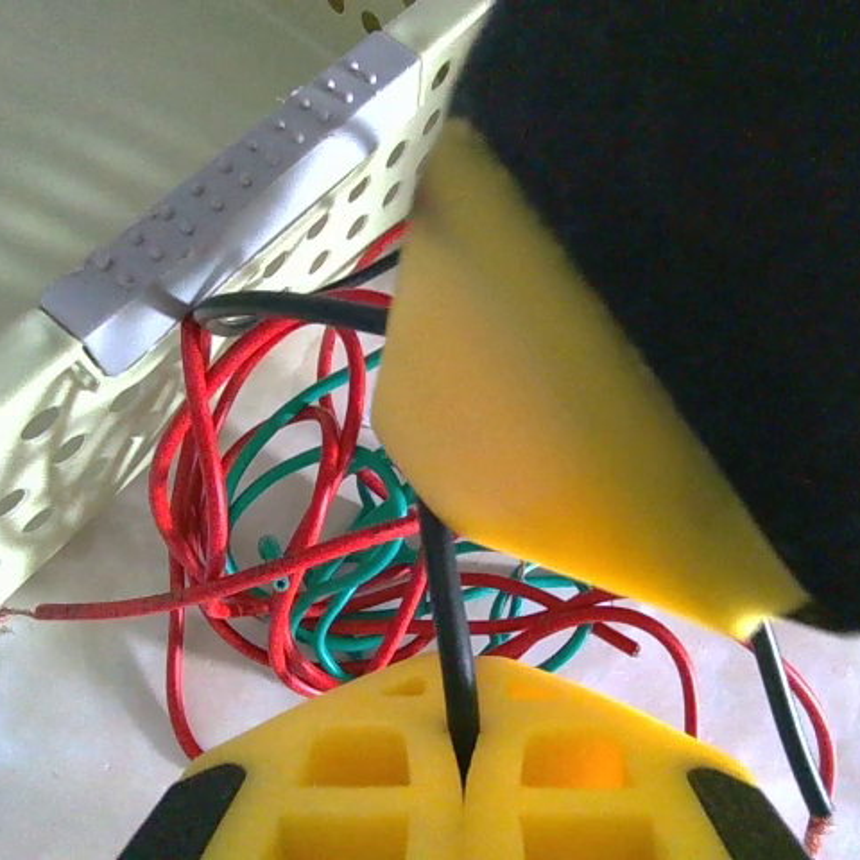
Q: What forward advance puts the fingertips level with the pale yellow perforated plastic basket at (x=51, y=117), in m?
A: 0.158 meters.
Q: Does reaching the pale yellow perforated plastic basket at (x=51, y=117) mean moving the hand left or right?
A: Left.
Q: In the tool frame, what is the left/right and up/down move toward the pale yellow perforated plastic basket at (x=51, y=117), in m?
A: Left by 0.124 meters; up by 0.066 meters.
